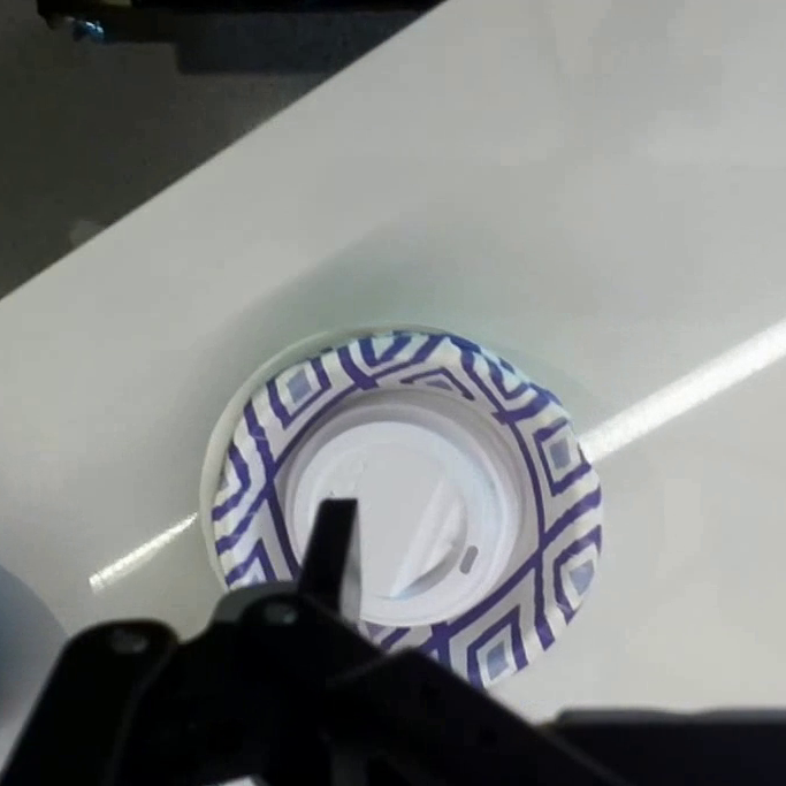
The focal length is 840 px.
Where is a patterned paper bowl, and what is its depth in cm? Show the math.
Pixel: (398, 421)
Edges: (237, 420), (596, 561)
Apparent size = sqrt((596 - 237)^2 + (561 - 420)^2) = 386 px
Physical size: about 15.0 cm
Distance from the camera = focal length * physical size / apparent size = 840 * 15.0 / 386 = 32.6 cm
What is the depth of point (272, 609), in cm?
11.4
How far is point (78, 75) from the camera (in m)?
1.22
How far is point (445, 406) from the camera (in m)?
0.33
